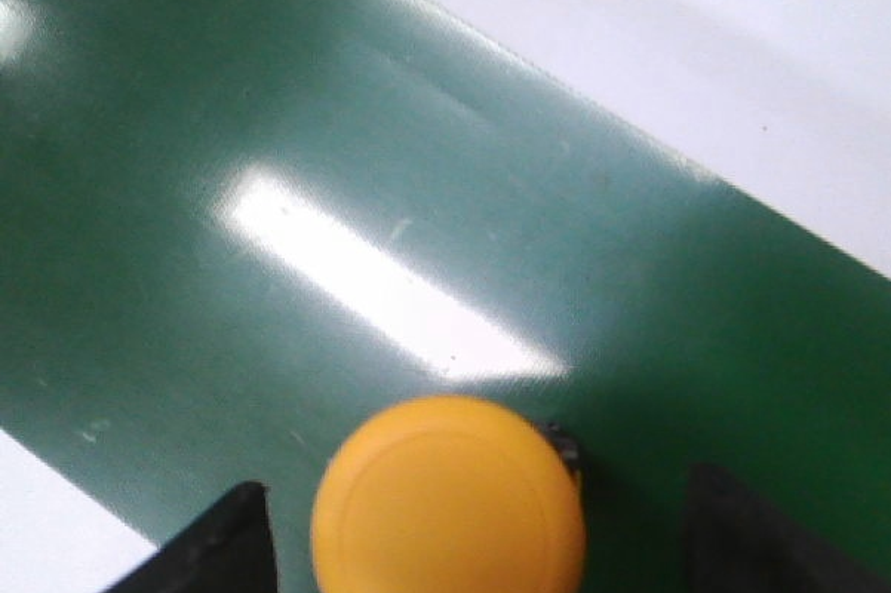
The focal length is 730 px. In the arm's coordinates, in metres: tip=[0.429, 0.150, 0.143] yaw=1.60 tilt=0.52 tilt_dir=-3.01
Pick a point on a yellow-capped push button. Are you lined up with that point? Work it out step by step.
Yellow-capped push button: pixel (449, 540)
Spot straight below the gripper: (488, 531)
Error right in the image ≈ -0.005 m
Error up in the image ≈ 0.001 m
Image right, in the arm's axes = (cos(yaw), sin(yaw)) = (cos(1.60), sin(1.60)) = (-0.029, 1.000)
Image up, in the arm's axes = (-sin(yaw), cos(yaw)) = (-1.000, -0.029)
Move = error right * image right + error up * image up = -0.005 * (-0.029, 1.000) + 0.001 * (-1.000, -0.029) = (-0.001, -0.005) m
New position = tip + move = (0.429, 0.150) + (-0.001, -0.005) = (0.428, 0.145) m
Distance to move = sqrt((-0.001)^2 + (-0.005)^2) = 0.005 m
Lined up (within 0.02 m)? 0.005 < 0.02, so yes
